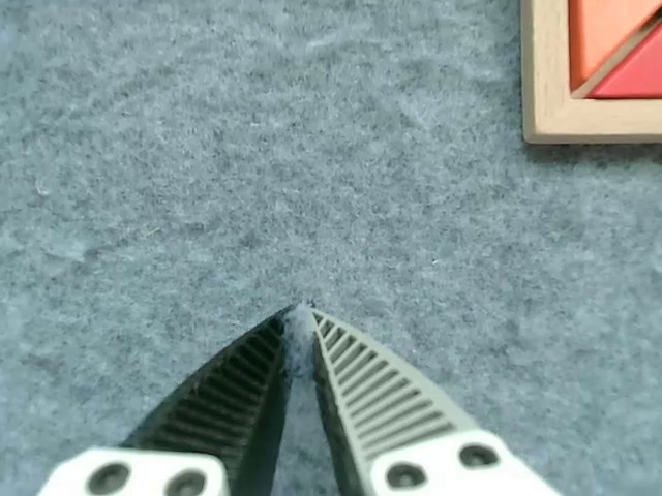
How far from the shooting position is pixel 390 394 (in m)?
0.095

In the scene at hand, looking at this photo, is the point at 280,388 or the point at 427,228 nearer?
the point at 280,388

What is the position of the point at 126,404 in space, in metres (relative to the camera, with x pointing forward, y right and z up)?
(0.134, -0.058, -0.044)

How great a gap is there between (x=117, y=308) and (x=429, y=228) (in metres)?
0.093

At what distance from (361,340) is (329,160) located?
2.12 inches

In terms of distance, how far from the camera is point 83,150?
140mm

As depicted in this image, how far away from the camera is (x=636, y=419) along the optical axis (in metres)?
0.127

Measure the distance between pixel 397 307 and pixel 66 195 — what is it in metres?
0.103

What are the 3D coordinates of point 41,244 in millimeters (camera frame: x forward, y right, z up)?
(138, -85, 1)

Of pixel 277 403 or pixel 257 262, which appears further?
pixel 257 262

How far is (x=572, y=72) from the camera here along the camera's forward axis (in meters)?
0.126

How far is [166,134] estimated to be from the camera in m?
0.139

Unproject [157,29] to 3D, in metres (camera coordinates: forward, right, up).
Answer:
(0.141, -0.052, 0.066)

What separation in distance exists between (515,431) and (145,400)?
0.341 feet

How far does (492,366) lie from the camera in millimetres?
130

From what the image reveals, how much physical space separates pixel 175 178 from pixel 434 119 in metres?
0.078

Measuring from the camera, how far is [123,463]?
0.073m

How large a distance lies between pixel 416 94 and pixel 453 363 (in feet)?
0.255

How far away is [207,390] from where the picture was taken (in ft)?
0.311

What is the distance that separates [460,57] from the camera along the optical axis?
13.6cm
